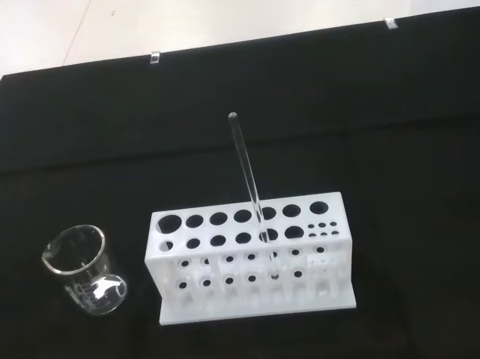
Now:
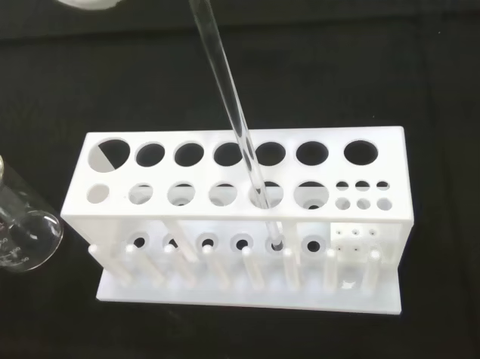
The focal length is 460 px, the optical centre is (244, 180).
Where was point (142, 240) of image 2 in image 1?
[184, 284]
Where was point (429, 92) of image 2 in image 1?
[358, 176]
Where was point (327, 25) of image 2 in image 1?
[288, 140]
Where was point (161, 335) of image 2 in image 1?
[207, 340]
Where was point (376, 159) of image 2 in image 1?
[327, 210]
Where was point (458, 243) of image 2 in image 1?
[386, 263]
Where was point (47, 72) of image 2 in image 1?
[98, 184]
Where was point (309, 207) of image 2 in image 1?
[292, 251]
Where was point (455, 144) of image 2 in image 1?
[377, 205]
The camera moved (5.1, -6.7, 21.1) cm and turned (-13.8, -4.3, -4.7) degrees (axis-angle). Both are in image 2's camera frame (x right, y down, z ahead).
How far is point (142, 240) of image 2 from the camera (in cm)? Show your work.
Same point in image 1: (184, 284)
Lens distortion: small
Without the rotation = (184, 284) rotated by (13.8, 4.3, 4.7) degrees = (216, 168)
Disparity in x = 216 - 142 = 74 px
Pixels from centre = 216 - 244 = -28 px
Depth = (focal length * move right - pixels from centre * move ahead) / disparity = (460 * 5.1 - (-28) * 21.1) / 74 = (2346 - (-590.8)) / 74 = 2936.8 / 74 = 39.7 cm
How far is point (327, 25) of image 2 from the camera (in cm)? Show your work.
Same point in image 1: (288, 140)
Lens distortion: small
Without the rotation = (288, 140) rotated by (13.8, 4.3, 4.7) degrees = (335, 28)
Disparity in x = 335 - 327 = 8 px, too small to triangulate
Depth: about 50.1 cm
